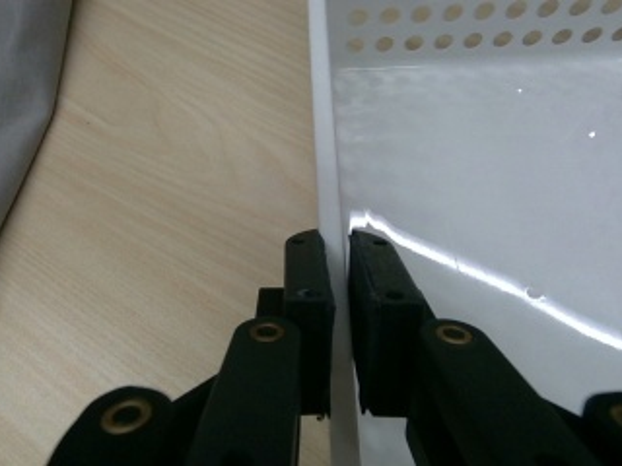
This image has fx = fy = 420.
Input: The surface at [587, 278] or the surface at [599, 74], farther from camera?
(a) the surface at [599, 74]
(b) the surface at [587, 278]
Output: (a) the surface at [599, 74]
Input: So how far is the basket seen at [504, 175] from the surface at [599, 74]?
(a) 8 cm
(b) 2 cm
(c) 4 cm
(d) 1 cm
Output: (a) 8 cm
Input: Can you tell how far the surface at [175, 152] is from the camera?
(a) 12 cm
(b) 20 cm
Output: (b) 20 cm
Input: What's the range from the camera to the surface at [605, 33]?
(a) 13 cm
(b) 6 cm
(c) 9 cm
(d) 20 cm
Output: (d) 20 cm
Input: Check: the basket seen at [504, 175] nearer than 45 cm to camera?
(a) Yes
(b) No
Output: (a) Yes
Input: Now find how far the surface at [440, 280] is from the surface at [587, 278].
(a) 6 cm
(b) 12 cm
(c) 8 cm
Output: (a) 6 cm
